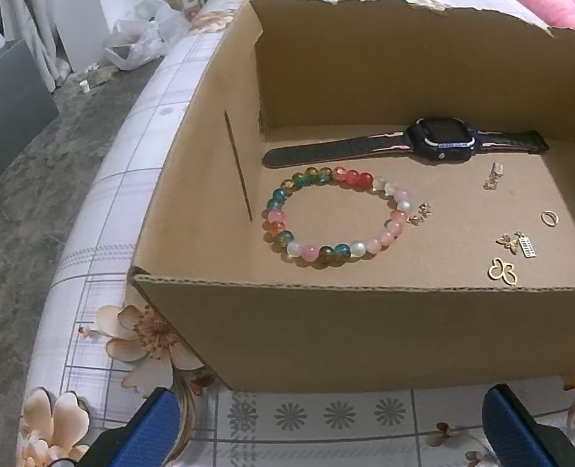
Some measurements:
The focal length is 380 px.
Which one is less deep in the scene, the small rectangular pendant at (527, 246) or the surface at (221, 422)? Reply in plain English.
The surface at (221, 422) is closer.
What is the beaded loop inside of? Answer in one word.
Box
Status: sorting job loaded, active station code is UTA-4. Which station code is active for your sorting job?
UTA-4
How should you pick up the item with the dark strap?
Grip it gently by the strap so you don't scratch or press on the screen.
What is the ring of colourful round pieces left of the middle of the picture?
A beaded bracelet
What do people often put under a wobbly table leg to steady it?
A folded piece of paper
